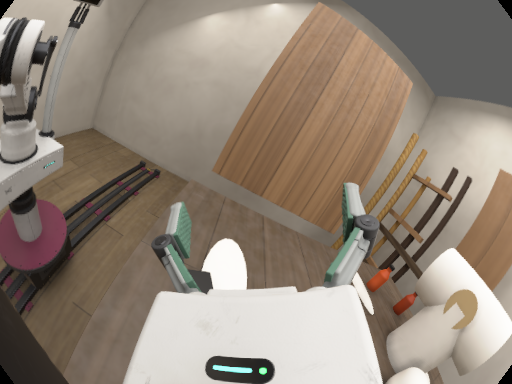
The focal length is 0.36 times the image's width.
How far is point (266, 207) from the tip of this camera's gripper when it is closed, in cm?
218.2

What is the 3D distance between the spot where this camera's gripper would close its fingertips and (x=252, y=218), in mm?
583

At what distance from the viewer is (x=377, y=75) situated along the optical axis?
770 millimetres

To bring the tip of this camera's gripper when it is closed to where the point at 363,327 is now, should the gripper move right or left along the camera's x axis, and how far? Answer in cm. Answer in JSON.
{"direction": "right", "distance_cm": 2.5}

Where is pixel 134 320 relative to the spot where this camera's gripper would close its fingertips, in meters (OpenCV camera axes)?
(-0.214, 0.209, 0.058)

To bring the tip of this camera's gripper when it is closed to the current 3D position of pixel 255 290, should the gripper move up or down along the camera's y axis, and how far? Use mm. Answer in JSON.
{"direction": "down", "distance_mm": 26}

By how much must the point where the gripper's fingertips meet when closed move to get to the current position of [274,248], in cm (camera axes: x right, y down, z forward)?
(6.0, 18.9, 47.7)

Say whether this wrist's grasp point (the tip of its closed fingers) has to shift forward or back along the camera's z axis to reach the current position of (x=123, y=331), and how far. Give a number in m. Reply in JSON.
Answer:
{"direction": "forward", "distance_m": 0.029}

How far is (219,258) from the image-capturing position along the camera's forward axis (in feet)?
1.507

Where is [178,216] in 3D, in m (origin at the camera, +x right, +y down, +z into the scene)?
(-0.061, 0.019, 0.138)

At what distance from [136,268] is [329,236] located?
263.4 centimetres

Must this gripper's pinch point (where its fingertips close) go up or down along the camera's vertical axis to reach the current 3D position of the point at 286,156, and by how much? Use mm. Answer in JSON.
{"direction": "up", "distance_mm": 185}

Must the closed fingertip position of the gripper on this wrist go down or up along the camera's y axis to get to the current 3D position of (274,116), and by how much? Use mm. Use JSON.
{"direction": "up", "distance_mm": 369}

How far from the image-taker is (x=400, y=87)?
789 millimetres

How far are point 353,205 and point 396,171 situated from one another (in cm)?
207.7

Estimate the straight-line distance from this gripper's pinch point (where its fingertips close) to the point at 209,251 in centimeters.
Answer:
36.6

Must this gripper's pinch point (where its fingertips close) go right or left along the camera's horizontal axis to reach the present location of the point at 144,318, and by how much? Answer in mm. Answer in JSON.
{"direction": "left", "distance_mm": 201}

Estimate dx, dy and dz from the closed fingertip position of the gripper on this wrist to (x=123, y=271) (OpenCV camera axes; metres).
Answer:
(-0.268, 0.146, 0.121)

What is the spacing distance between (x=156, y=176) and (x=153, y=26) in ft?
6.203

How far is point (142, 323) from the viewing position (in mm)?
221
